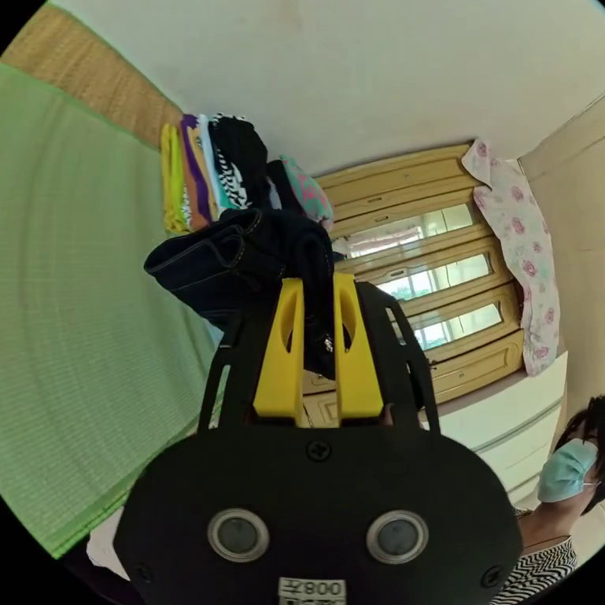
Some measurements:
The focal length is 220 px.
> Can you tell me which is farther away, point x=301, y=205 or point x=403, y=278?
Point x=403, y=278.
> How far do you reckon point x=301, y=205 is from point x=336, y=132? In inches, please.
19.7 inches.
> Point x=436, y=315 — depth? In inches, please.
53.3 inches.
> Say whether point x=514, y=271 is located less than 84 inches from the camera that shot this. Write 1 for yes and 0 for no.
1
